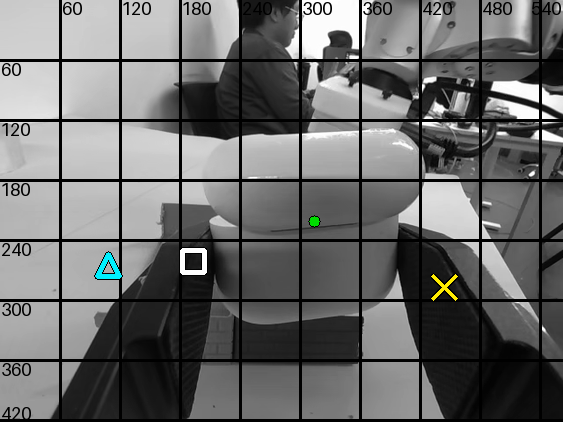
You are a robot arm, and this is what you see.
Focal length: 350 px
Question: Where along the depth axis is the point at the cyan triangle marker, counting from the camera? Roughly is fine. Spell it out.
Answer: twenty-eight centimetres

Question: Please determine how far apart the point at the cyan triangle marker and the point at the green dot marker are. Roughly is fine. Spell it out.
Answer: twenty-five centimetres

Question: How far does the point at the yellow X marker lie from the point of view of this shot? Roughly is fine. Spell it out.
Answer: seven centimetres

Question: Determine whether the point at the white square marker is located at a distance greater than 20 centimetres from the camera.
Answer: nope

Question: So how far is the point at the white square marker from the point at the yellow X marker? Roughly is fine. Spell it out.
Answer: five centimetres

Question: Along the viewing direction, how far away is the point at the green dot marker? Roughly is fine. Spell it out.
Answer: eight centimetres

